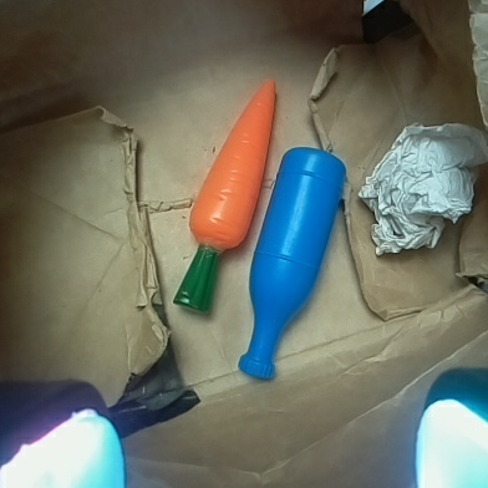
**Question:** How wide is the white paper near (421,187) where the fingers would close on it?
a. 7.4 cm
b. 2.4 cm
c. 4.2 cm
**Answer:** c.

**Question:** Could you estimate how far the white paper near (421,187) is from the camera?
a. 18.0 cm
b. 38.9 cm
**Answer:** a.

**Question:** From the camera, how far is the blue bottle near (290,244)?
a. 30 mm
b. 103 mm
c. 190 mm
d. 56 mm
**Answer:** c.

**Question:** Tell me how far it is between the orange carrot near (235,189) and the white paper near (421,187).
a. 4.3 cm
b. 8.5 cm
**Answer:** b.

